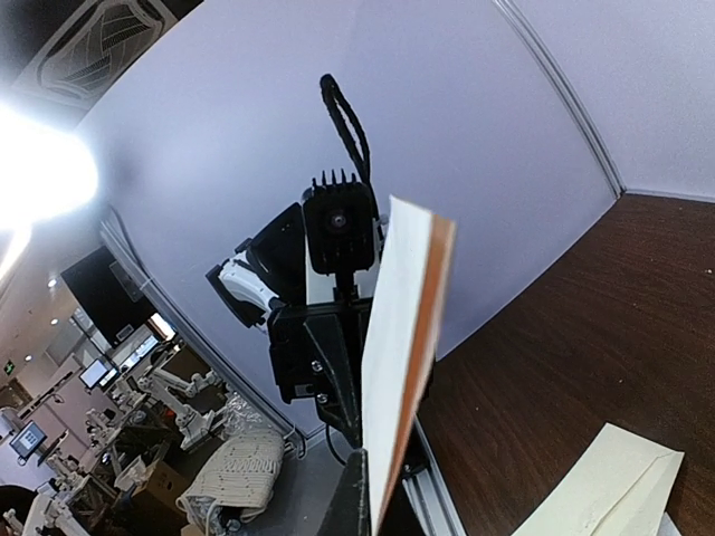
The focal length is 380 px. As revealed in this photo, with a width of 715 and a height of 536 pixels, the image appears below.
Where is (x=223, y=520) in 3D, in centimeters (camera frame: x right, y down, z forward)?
(-30.1, 55.3, 65.5)

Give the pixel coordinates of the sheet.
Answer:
(397,335)

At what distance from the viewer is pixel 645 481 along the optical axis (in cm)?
28.7

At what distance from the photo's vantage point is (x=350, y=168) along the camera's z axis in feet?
2.424

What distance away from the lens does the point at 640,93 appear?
55.4 centimetres

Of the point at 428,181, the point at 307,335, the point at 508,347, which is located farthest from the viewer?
the point at 428,181

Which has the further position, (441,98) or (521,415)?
(441,98)

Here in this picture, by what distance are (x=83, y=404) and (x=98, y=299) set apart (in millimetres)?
3584

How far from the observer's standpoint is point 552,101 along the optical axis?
76.4 cm

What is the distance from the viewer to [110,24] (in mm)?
1526

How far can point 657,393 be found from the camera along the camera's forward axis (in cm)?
36.1

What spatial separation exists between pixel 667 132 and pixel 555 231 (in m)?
0.362

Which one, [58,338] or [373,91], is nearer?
[373,91]

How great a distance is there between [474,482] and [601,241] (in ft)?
1.819

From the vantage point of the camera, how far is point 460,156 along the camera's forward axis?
0.764m

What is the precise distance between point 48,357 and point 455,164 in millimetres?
4445

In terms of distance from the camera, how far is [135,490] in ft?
7.138

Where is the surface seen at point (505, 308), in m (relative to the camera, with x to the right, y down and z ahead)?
(0.304, 0.091, 0.767)
